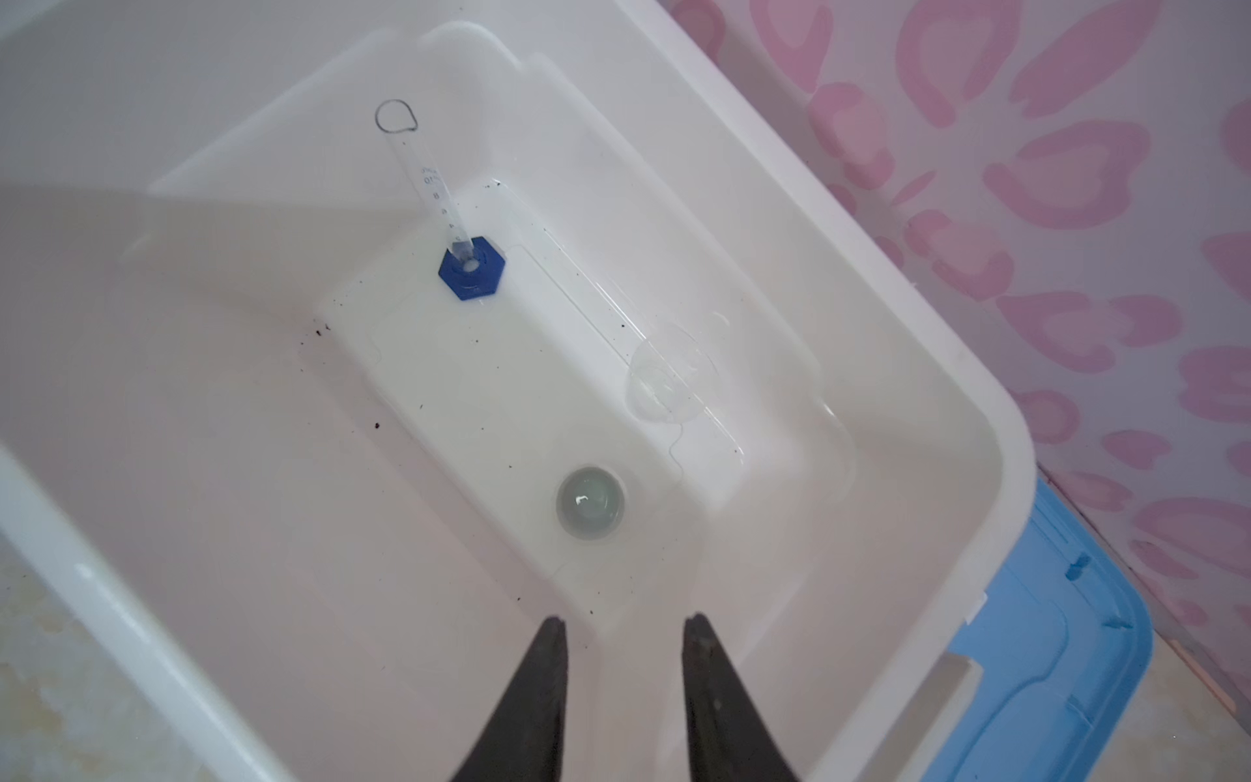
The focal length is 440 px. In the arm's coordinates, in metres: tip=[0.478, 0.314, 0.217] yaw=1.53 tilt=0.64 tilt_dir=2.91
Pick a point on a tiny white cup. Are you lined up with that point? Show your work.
Tiny white cup: pixel (590, 502)
Spot straight below the gripper: (576, 524)
Gap right in the image ≈ 0.010 m
Gap up in the image ≈ 0.012 m
Image right, in the arm's axes = (cos(yaw), sin(yaw)) = (cos(1.53), sin(1.53)) = (0.041, 0.999)
Image up, in the arm's axes = (-sin(yaw), cos(yaw)) = (-0.999, 0.041)
Move = gap right × image right + gap up × image up = 0.010 × (0.041, 0.999) + 0.012 × (-0.999, 0.041) = (-0.012, 0.010) m
Goal = tip + move = (0.478, 0.314) + (-0.012, 0.010) = (0.466, 0.324) m
Length of the move = √((-0.012)² + 0.010²) = 0.016 m
Lined up (within 0.02 m)? 0.016 < 0.02, so yes
